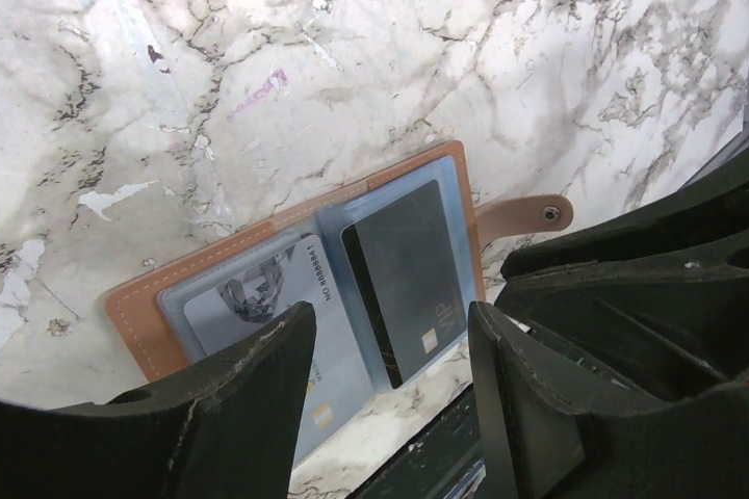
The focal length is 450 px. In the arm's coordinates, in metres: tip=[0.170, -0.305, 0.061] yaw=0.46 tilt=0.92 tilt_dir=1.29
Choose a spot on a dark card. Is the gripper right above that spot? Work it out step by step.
Dark card: pixel (396, 241)
Going straight down, the gripper lands at: (327, 283)
Error right in the image ≈ 0.032 m
Error up in the image ≈ 0.013 m
Image right, in the arm's axes = (cos(yaw), sin(yaw)) = (cos(0.46), sin(0.46)) = (0.896, 0.444)
Image up, in the arm's axes = (-sin(yaw), cos(yaw)) = (-0.444, 0.896)
Move = error right × image right + error up × image up = 0.032 × (0.896, 0.444) + 0.013 × (-0.444, 0.896) = (0.023, 0.026) m
New position = tip + move = (0.170, -0.305) + (0.023, 0.026) = (0.193, -0.279) m
Length of the move = √(0.023² + 0.026²) = 0.035 m
Lined up (within 0.02 m)? 0.035 ≥ 0.02, so no
